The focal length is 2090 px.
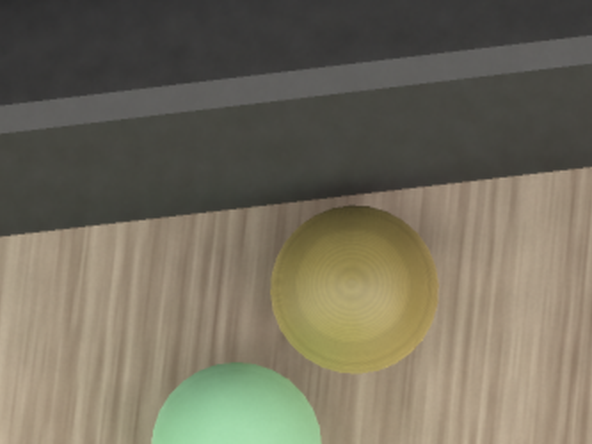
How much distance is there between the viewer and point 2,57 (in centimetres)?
56.3

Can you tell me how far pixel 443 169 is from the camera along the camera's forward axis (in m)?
0.522

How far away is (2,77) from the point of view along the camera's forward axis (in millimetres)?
563

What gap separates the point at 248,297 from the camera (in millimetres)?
556

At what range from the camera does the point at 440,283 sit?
1.814ft
